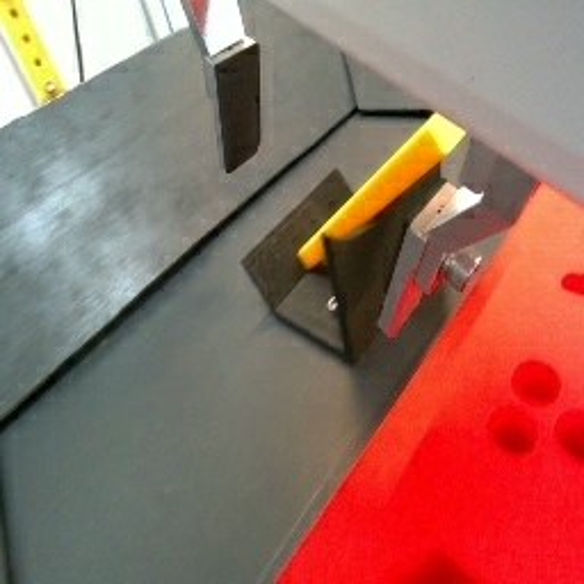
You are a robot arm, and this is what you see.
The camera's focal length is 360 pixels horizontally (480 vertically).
camera proximity the spot at pixel (78, 309) vs the spot at pixel (306, 115)	spot at pixel (78, 309)
sensor-to-spot at pixel (345, 174) distance (cm)	41
Distance (the spot at pixel (206, 496), the spot at pixel (372, 539)) (cm)	12
the spot at pixel (297, 274) distance from lens (cm)	30
depth reading for the spot at pixel (206, 496) (cm)	21
the spot at pixel (425, 505) camera depth (cm)	12
the spot at pixel (372, 539) camera distance (cm)	12
the spot at pixel (425, 505) ↔ the spot at pixel (78, 309) distance (cm)	33
